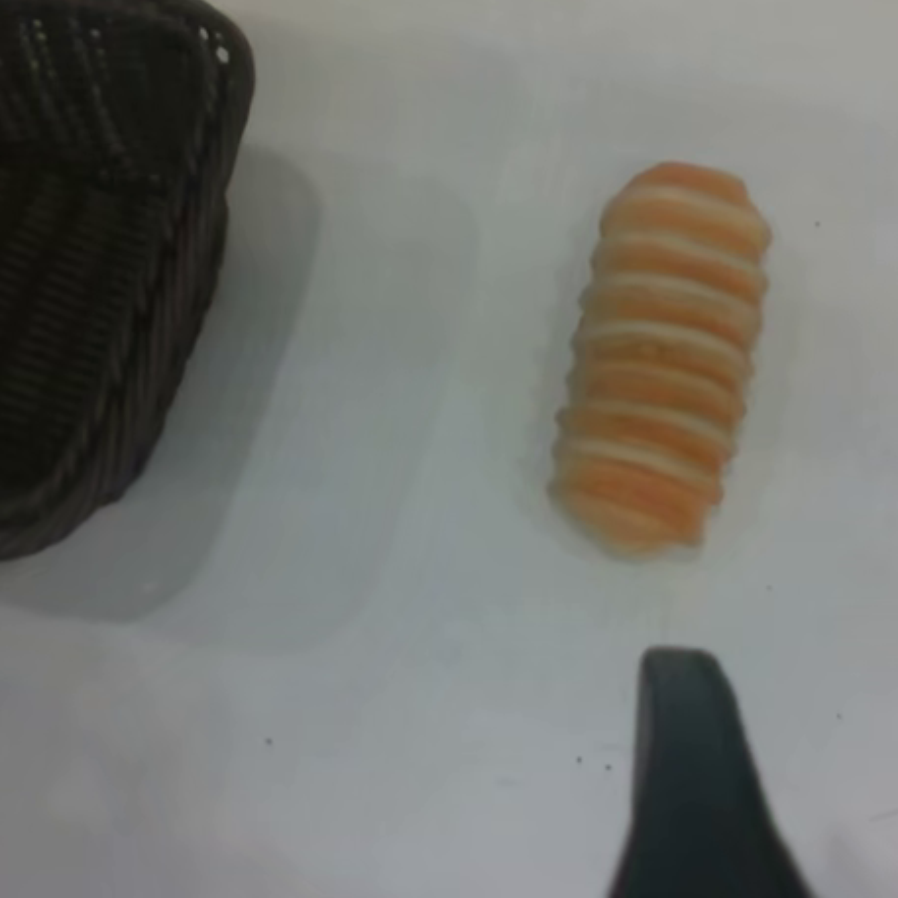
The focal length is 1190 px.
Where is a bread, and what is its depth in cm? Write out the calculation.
Pixel: (661, 356)
Endpoints: (625, 554), (698, 168)
Span in the image = √((698 - 625)² + (554 - 168)²) = 393 px
True span ≈ 14.8 cm
Distance from the camera = focal length × true span / span in the image = 1190 × 14.8 / 393 = 44.8 cm
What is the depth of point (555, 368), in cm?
45.7
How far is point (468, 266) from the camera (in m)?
0.476
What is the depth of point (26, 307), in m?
0.474
